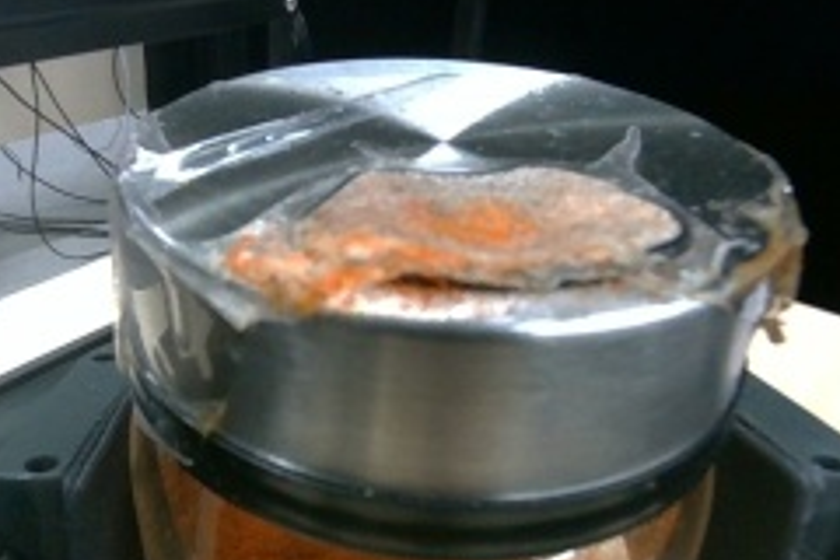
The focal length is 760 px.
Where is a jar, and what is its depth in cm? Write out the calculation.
Position in the image: (460, 253)
Endpoints: (138, 404), (729, 404)
Size in pixels = 729 - 138 = 591 px
Real size ≈ 5.7 cm
Distance from the camera = focal length · real size / size in pixels = 760 · 5.7 / 591 = 7.3 cm
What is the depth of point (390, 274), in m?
0.064
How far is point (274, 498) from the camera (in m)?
0.069
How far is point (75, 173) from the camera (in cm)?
207.7
